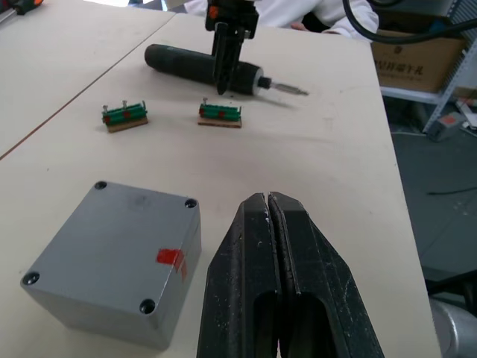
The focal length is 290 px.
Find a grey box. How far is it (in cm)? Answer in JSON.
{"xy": [112, 275], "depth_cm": 14.9}
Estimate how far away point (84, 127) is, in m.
0.32
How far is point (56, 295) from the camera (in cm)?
14.0
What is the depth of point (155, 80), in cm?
39.8
